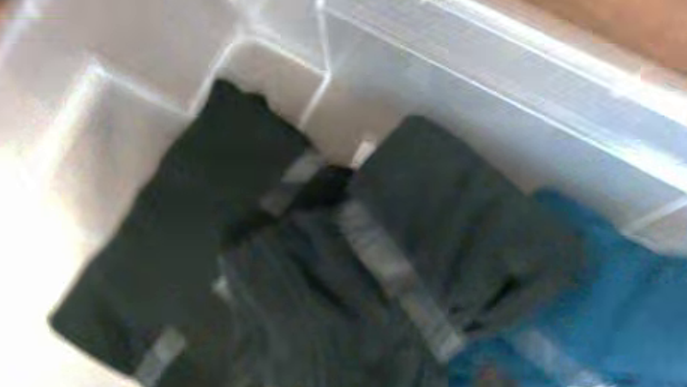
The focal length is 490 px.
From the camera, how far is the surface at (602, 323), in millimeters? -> Approx. 210 millimeters
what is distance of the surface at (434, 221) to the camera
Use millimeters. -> Approx. 235 millimeters
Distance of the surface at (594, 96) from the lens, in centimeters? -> Approx. 19 centimeters
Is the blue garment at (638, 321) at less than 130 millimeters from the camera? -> No
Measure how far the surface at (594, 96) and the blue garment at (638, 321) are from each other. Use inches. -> Approx. 4 inches
